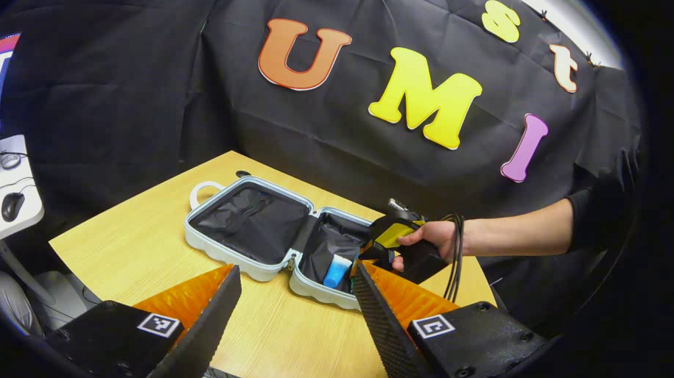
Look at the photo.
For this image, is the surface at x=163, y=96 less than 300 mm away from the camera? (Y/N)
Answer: N.
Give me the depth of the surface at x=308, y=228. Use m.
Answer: Approximately 0.508 m.
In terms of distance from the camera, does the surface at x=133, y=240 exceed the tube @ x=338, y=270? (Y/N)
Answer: N.
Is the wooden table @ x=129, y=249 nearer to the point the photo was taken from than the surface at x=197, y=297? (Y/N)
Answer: N.
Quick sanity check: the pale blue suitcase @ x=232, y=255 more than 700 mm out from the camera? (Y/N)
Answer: N.
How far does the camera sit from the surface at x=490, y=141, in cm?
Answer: Approximately 70.6 cm.
